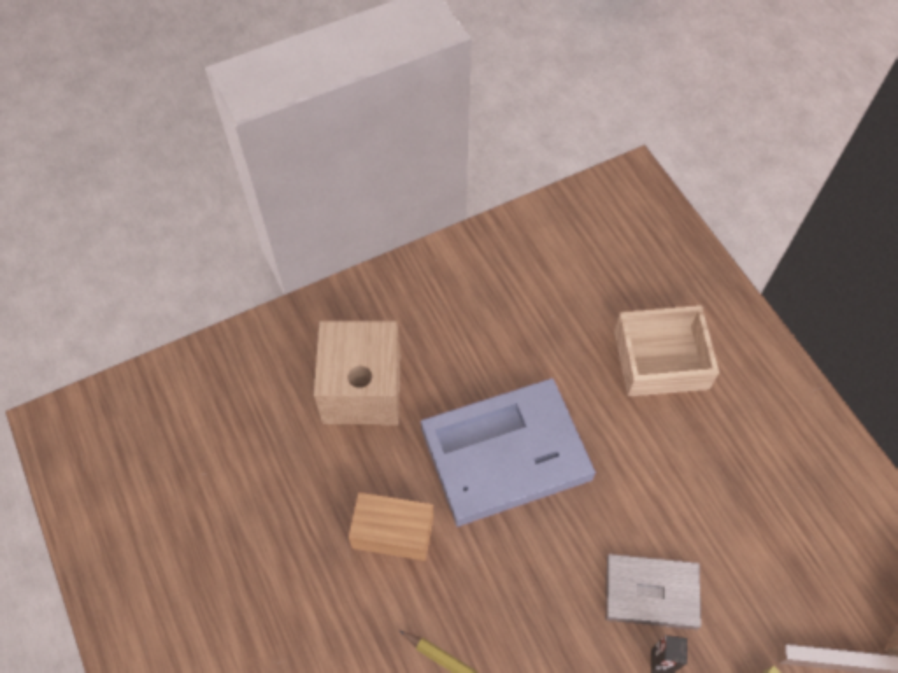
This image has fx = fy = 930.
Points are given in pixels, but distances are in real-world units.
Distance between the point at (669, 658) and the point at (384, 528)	22 cm
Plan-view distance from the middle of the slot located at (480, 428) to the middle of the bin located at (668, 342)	17 cm
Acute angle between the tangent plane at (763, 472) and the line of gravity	90°
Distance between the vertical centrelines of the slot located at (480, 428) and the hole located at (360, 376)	10 cm
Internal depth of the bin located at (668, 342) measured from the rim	3 cm
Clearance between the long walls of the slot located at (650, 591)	1 cm
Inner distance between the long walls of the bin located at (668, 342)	5 cm
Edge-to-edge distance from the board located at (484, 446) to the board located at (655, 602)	6 cm
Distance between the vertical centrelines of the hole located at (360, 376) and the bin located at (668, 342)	25 cm
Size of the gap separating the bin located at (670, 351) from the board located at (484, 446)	6 cm
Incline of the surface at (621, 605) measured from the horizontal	0°
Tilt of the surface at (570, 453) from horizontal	0°
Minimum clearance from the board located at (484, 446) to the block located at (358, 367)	2 cm
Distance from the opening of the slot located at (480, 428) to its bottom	1 cm
